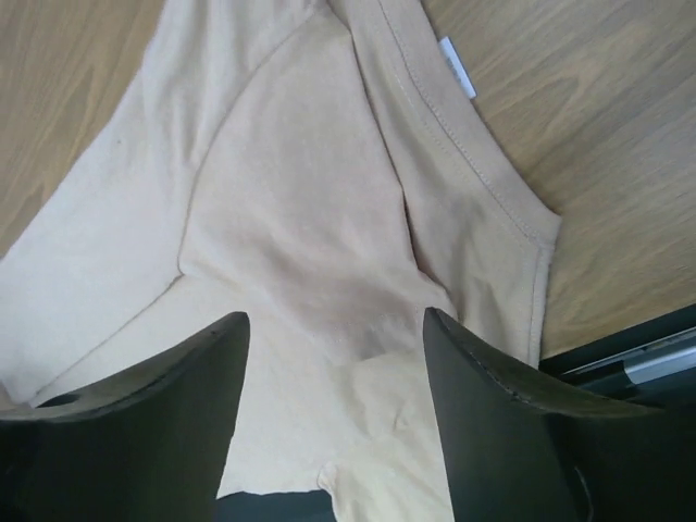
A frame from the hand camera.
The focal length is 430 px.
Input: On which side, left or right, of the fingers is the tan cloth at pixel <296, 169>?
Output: left
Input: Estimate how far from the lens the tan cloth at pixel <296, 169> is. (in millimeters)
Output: 253
